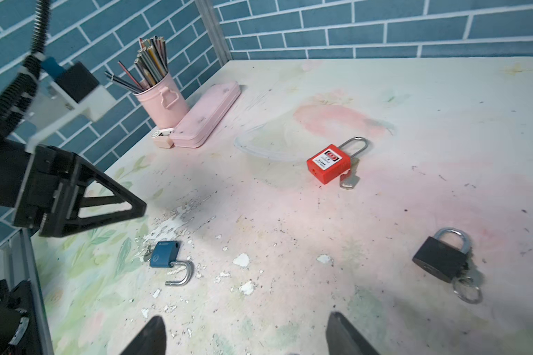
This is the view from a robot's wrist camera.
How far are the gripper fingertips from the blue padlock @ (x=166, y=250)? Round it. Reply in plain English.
About 27 centimeters straight-line.
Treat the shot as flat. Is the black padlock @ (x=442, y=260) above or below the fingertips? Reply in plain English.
In the shot, the black padlock @ (x=442, y=260) is above the fingertips.
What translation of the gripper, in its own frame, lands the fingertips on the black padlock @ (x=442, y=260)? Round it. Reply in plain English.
In the tool frame, the offset from the fingertips to the black padlock @ (x=442, y=260) is 19 centimeters to the right, 6 centimeters down and 10 centimeters forward.
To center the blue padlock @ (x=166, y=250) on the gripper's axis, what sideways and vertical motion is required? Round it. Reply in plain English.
In gripper coordinates, pointing the fingers straight at the blue padlock @ (x=166, y=250) calls for a shift of 11 centimeters to the left and 14 centimeters down.
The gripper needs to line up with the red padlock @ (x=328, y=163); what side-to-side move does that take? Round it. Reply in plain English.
12 centimeters to the right, approximately.
